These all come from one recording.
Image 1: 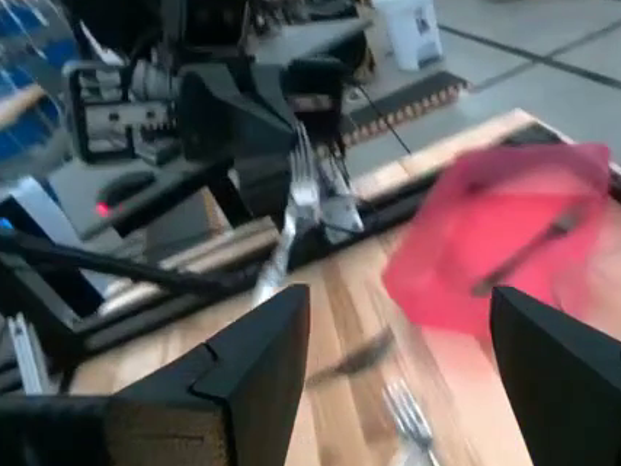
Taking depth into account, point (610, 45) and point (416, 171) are 267.6cm apart.
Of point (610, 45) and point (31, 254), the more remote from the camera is point (610, 45).
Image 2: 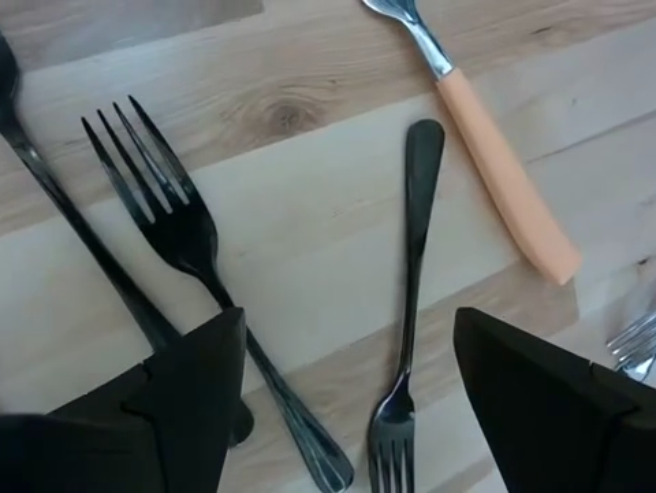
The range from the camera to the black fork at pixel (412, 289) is 19.0cm.
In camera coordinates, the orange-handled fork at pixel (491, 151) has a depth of 18.9cm.
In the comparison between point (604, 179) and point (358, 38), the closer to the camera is point (358, 38).
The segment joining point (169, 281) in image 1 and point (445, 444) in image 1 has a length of 41.7cm.
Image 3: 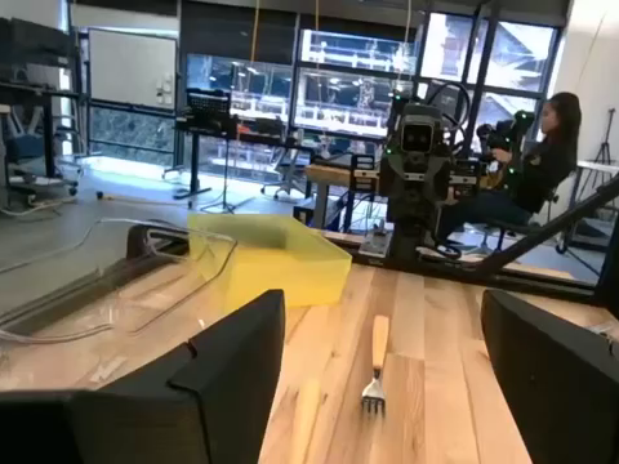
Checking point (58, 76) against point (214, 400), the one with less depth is point (214, 400).
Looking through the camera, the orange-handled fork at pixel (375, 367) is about 43.6cm away.
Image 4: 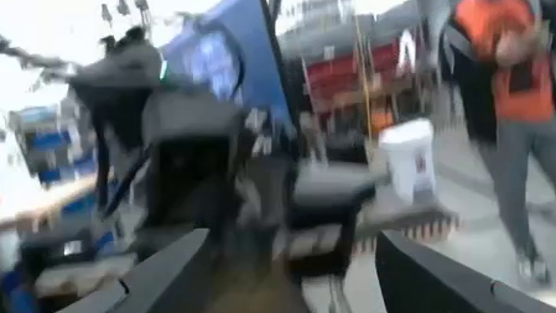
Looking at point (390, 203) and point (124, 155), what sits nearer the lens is point (124, 155).
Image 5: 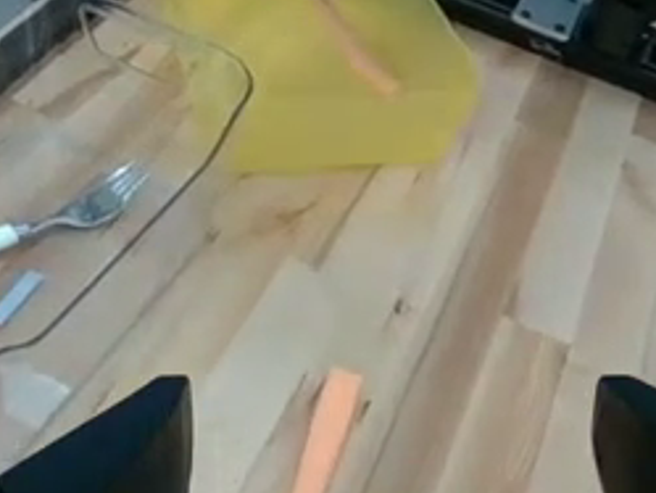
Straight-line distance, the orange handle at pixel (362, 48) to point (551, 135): 16.2cm.
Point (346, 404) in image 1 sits 45.3cm from the camera.
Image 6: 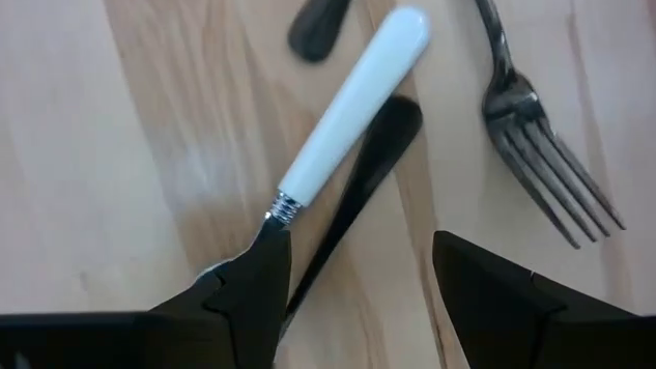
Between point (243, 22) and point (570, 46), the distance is 13.1cm.
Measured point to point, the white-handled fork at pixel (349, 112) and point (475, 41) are 5.8cm apart.
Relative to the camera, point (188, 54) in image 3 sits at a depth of 471.4cm.
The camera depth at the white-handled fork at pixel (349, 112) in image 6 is 12.6cm.
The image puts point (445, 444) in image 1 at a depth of 38.0cm.
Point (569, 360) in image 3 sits 6.7cm from the camera.
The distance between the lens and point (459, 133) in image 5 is 63.1cm.
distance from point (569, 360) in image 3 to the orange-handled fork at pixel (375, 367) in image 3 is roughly 38.9cm
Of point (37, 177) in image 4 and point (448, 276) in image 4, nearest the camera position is point (448, 276) in image 4.
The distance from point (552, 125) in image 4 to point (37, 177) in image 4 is 443.4cm.
